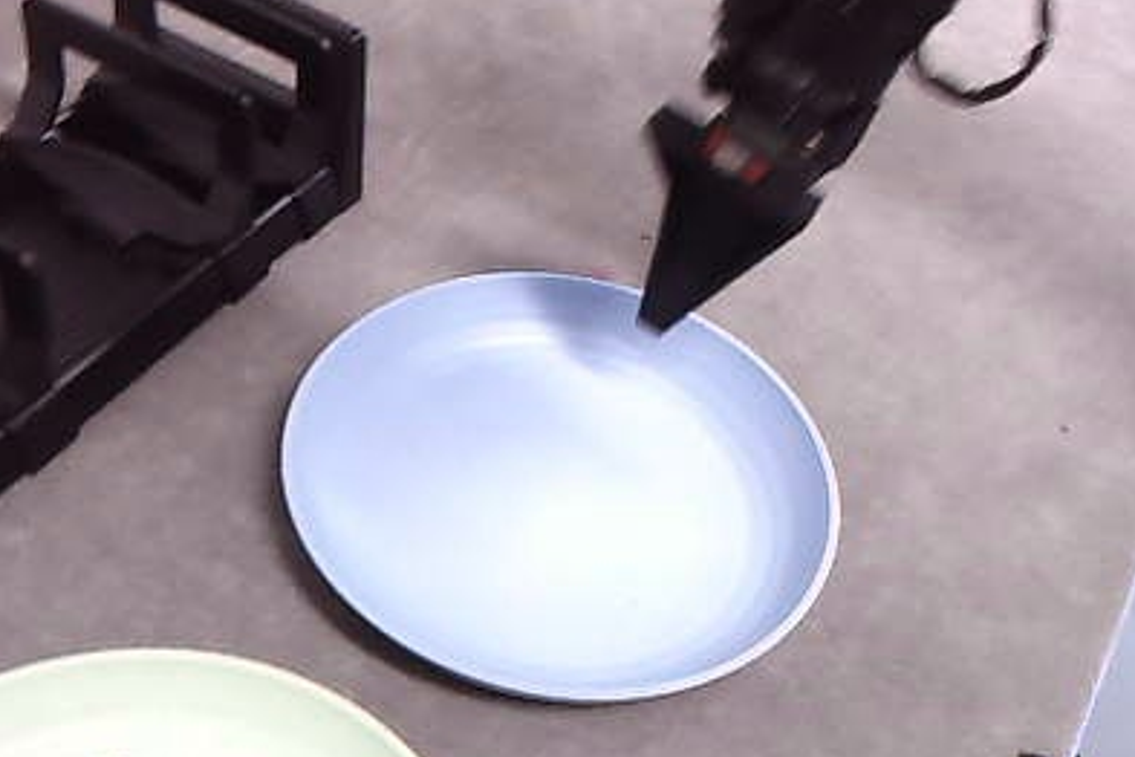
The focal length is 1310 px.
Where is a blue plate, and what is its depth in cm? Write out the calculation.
Pixel: (581, 509)
Endpoints: (302, 384), (816, 594)
Size in the image = sqrt((816 - 302)^2 + (594 - 384)^2) = 555 px
Actual size: about 20.1 cm
Depth = focal length * actual size / size in the image = 1310 * 20.1 / 555 = 47.4 cm
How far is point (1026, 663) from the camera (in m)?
0.472
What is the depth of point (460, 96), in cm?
63.5
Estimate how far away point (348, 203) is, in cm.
56.9
